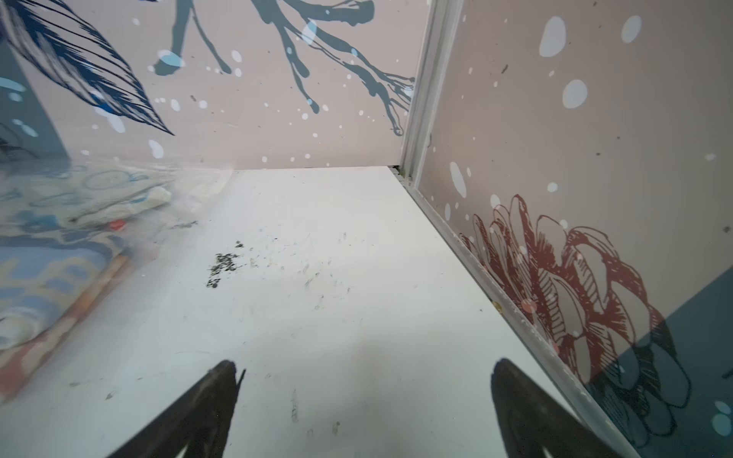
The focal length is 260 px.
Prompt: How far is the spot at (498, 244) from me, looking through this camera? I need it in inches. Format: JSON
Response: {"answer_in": 14.2}

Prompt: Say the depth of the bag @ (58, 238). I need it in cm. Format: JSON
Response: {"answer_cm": 23.4}

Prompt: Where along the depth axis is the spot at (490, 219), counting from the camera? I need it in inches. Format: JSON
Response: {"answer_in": 14.6}

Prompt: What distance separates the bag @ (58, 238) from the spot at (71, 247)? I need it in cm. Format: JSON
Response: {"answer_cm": 1.7}

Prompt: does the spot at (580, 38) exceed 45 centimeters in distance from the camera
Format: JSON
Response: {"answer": false}

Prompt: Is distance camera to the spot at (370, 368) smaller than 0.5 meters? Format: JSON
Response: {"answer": true}

